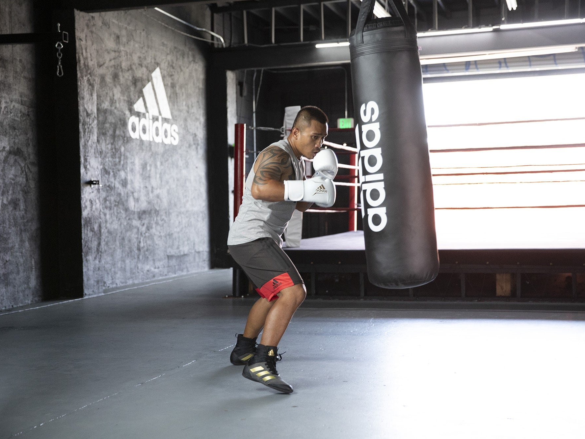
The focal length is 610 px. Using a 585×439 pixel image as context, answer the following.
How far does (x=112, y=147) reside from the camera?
612cm

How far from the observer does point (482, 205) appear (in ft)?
26.4

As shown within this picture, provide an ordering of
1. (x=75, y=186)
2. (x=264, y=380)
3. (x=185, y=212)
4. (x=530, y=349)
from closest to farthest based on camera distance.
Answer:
(x=264, y=380)
(x=530, y=349)
(x=75, y=186)
(x=185, y=212)

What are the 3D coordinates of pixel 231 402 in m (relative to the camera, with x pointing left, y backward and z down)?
(0.23, -2.33, 0.70)

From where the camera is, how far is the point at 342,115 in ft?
30.7

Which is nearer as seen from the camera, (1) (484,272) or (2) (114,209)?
(1) (484,272)

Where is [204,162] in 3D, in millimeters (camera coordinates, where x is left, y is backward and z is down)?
(1195, -8246, -770)

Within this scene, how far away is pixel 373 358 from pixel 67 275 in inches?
137

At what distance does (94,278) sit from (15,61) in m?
2.05

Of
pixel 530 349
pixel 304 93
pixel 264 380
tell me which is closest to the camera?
pixel 264 380

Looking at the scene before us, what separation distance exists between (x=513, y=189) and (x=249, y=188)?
238 inches

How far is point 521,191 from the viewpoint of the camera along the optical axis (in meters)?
7.90

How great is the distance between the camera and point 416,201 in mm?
2441

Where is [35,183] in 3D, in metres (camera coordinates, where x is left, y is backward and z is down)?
(2.27, -5.36, -0.32)

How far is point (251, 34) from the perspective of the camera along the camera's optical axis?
9.13m

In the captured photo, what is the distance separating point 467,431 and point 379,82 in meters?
1.35

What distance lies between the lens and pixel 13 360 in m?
3.13

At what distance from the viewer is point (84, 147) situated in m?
5.57

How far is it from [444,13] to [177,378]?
764cm

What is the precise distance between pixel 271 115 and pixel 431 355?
714 cm

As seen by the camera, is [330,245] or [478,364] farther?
[330,245]

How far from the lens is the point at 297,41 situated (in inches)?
359
